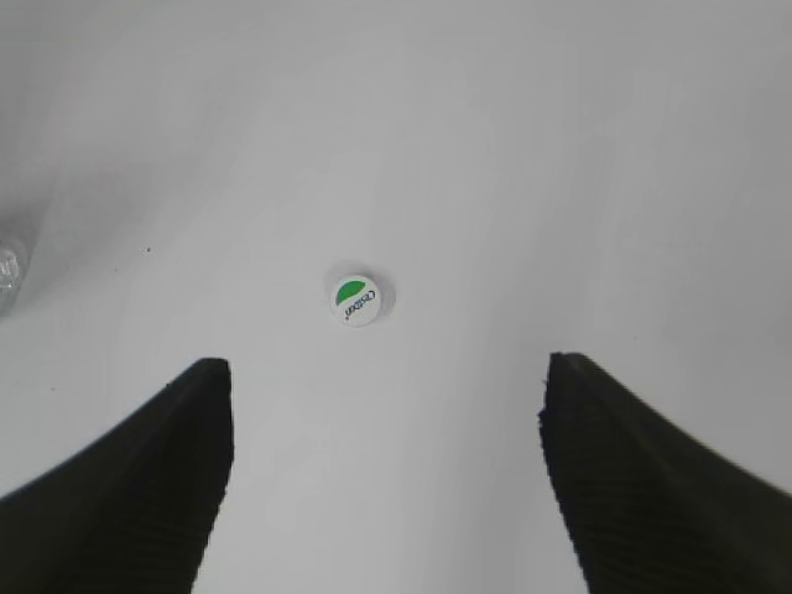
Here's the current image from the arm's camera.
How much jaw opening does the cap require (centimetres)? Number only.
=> 2.9
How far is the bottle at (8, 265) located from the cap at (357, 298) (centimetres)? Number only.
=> 19.9
